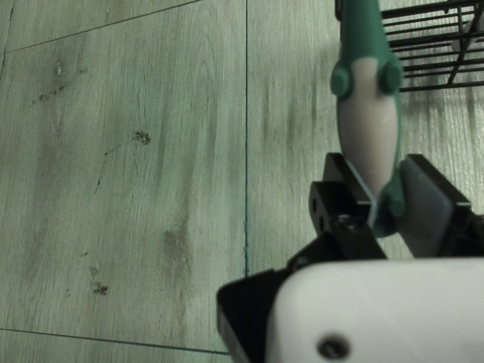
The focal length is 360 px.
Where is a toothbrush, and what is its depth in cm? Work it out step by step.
Pixel: (366, 80)
Endpoints: (337, 118), (401, 118)
Apparent size = 401 - 337 = 64 px
Actual size: about 2.2 cm
Depth = focal length * actual size / apparent size = 360 * 2.2 / 64 = 12.4 cm
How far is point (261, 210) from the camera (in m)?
0.275
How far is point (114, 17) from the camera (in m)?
0.380
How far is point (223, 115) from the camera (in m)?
0.306
